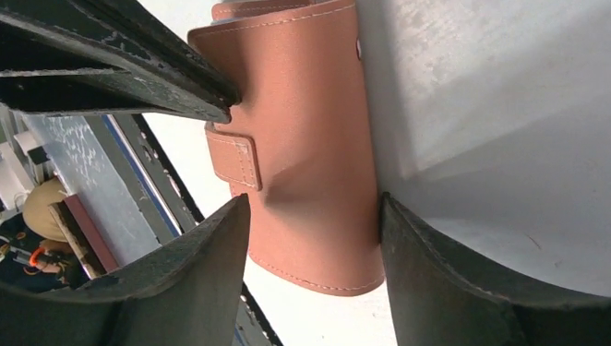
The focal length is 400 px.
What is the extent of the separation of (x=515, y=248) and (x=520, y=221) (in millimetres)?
10

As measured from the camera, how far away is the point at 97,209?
0.593 metres

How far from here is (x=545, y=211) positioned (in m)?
0.106

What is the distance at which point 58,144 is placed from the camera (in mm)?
583

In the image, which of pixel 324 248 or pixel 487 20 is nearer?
pixel 487 20

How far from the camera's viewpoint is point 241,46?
12.9 cm

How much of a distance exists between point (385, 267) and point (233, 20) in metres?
0.100

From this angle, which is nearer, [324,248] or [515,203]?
[515,203]

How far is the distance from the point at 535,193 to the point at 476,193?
0.057 ft

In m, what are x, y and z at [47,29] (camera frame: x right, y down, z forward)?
(-0.067, -0.038, 0.104)

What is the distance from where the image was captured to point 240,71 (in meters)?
0.135

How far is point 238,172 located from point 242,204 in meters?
0.024

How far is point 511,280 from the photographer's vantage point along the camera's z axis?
0.075 m

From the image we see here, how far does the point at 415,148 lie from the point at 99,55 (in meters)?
0.101

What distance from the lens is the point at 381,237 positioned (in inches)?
5.81

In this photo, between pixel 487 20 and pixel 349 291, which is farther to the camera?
pixel 349 291

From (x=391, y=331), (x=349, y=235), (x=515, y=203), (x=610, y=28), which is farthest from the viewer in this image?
(x=391, y=331)

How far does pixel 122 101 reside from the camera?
0.475 feet

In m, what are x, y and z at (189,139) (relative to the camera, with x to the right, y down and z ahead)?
(-0.074, -0.021, 0.257)

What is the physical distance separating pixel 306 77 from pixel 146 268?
0.068 metres

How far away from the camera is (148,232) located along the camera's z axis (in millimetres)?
427

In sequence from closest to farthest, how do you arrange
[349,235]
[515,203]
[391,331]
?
[515,203] → [349,235] → [391,331]

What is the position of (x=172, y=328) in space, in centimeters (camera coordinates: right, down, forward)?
(-2.4, 2.8, 7.3)
